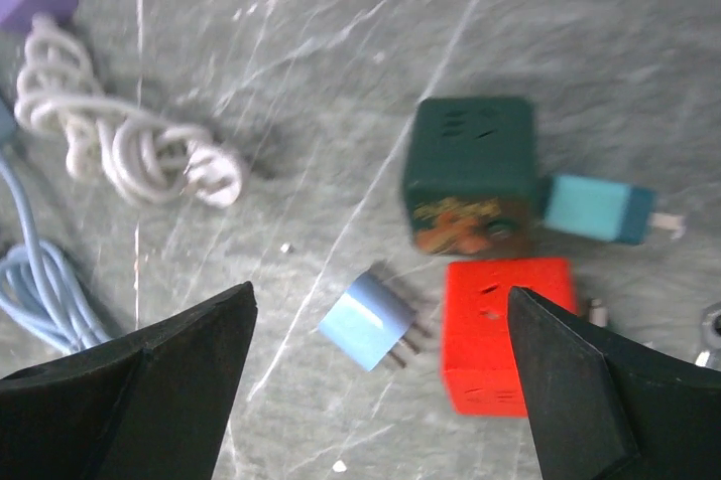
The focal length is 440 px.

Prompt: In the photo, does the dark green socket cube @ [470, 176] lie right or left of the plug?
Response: left

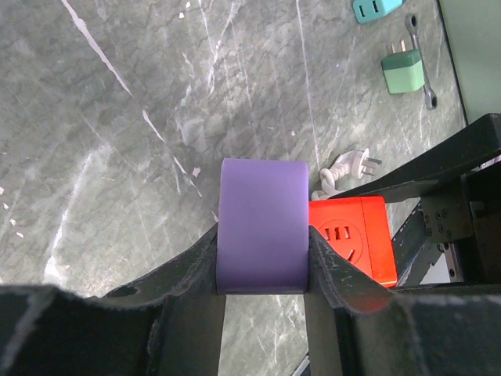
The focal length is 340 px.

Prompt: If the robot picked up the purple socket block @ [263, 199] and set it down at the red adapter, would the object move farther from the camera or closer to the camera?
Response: farther

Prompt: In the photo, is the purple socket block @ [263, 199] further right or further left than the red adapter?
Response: left

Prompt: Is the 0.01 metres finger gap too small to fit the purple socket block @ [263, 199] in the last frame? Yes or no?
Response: Yes

